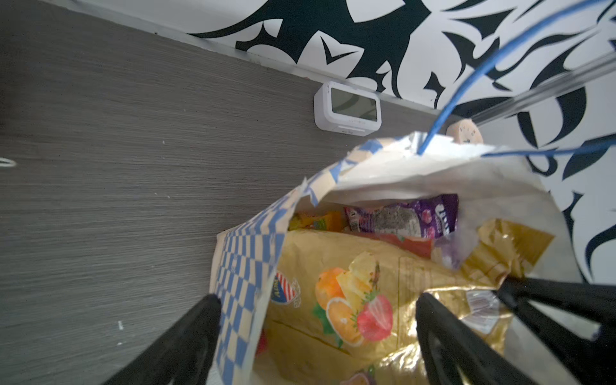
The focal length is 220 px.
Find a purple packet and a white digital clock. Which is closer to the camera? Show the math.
Purple packet: pixel (415, 221), depth ~ 26.1 cm
White digital clock: pixel (347, 107), depth ~ 41.2 cm
Compare the depths: 26.1 < 41.2
Closer to the camera: purple packet
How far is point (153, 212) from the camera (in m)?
0.282
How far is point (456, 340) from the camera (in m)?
0.069
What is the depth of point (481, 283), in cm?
15.6
